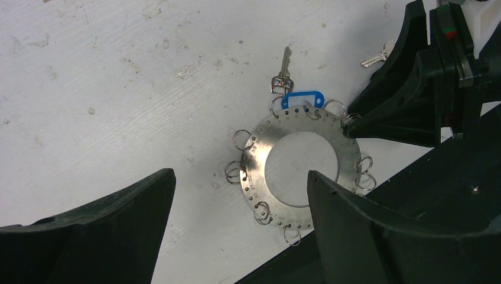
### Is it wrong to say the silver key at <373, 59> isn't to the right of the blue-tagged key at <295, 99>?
yes

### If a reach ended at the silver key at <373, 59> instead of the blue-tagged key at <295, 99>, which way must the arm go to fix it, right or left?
left

